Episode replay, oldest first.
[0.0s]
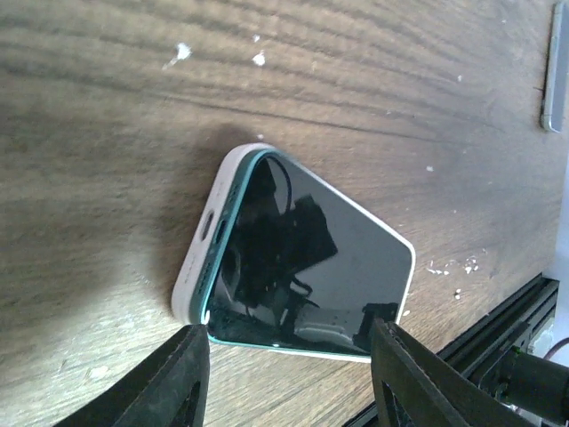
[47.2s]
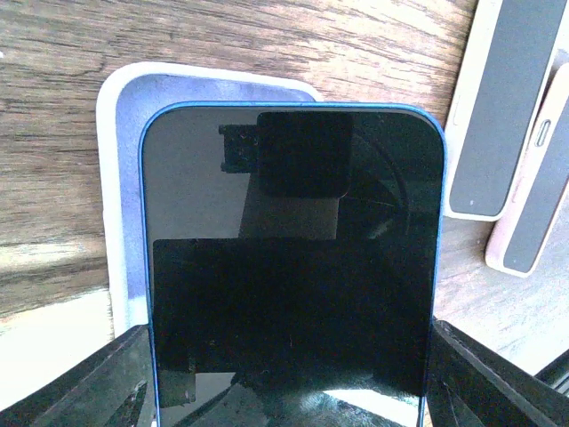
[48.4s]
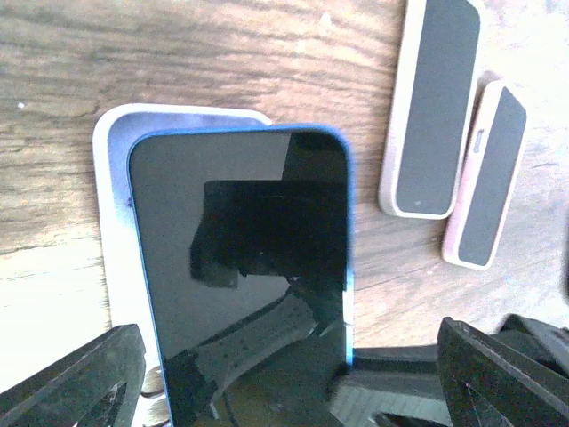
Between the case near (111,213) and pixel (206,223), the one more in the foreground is pixel (206,223).
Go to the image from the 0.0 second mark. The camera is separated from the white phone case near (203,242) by 0.121 m.
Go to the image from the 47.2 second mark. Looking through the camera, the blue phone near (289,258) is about 0.084 m away.
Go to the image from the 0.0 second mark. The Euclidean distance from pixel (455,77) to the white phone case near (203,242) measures 0.236 m.
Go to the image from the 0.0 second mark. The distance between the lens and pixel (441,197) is 0.266 m.
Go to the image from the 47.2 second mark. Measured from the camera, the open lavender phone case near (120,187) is 0.104 m away.
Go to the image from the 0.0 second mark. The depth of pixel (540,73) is 0.406 m.
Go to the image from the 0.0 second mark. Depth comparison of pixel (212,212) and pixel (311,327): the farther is pixel (311,327).
